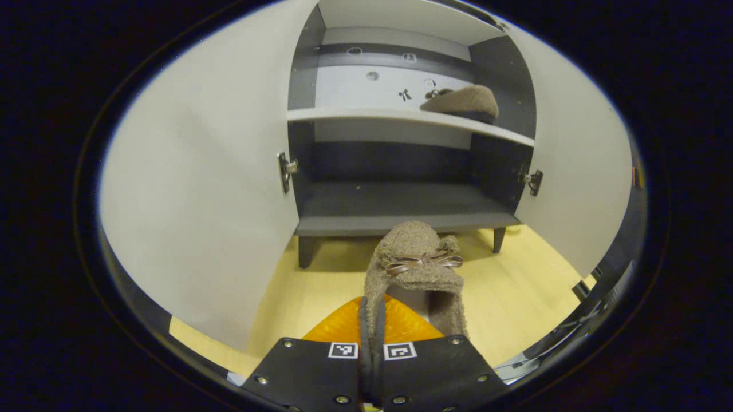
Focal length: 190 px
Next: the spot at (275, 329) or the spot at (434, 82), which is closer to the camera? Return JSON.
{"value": "spot at (275, 329)"}
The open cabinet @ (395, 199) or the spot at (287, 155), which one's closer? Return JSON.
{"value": "spot at (287, 155)"}
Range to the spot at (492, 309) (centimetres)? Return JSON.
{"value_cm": 23.6}
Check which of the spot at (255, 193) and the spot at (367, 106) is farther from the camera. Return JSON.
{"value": "spot at (367, 106)"}
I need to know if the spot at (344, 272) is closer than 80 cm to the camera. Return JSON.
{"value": true}
